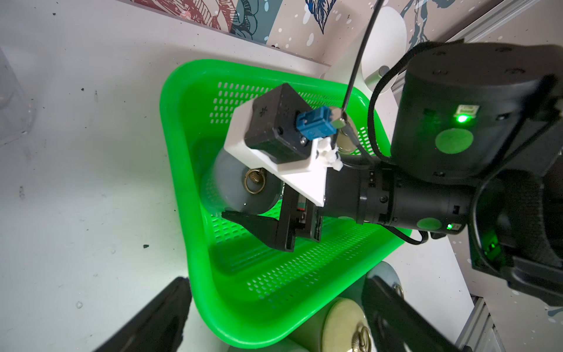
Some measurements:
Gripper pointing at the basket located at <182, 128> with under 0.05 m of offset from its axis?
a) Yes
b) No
b
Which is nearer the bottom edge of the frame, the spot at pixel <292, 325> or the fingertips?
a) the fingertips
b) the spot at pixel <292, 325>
b
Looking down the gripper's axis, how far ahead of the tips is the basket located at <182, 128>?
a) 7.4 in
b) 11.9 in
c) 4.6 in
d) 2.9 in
c
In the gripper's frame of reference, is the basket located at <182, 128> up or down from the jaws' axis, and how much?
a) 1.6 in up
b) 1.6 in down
a
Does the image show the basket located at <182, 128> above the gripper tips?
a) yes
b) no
a
